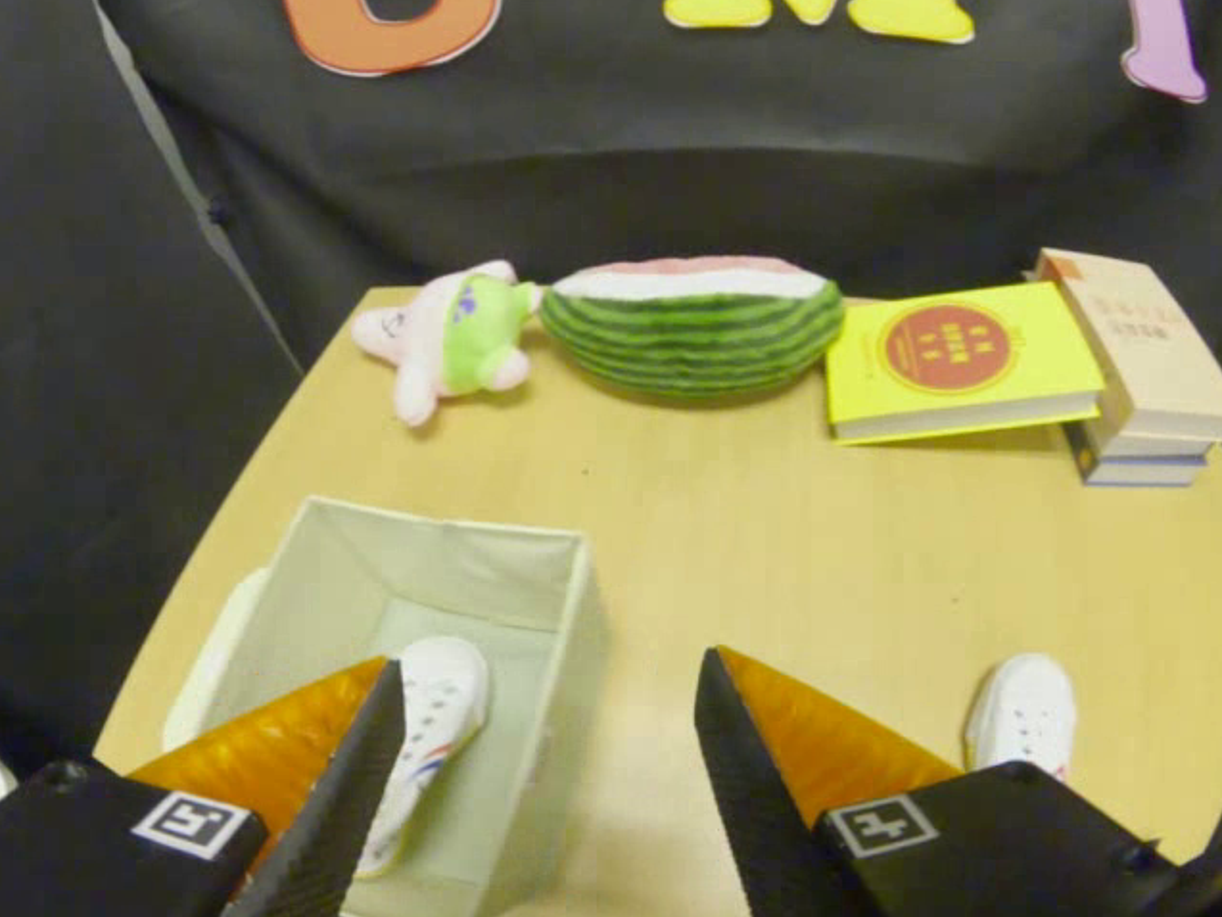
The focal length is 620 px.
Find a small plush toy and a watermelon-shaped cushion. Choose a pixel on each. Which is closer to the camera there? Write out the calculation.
Small plush toy: pixel (446, 340), depth ~ 59.3 cm
Watermelon-shaped cushion: pixel (701, 325), depth ~ 51.4 cm
Comparison: 51.4 < 59.3
Closer: watermelon-shaped cushion
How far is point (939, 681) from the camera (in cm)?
35.0
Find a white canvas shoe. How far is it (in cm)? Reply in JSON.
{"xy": [1025, 718], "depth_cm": 28.1}
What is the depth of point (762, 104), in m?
0.548
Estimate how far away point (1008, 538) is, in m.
0.421
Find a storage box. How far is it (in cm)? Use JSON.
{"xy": [376, 580], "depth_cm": 44.2}
